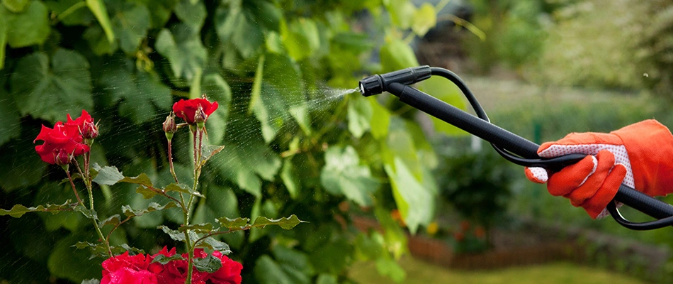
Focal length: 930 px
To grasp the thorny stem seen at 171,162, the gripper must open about 0.4 cm.
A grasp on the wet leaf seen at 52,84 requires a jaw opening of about 11.8 cm.
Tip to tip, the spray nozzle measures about 8.9 cm.
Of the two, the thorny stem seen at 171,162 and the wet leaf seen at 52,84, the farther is the wet leaf.
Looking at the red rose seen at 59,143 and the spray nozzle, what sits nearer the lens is the red rose.
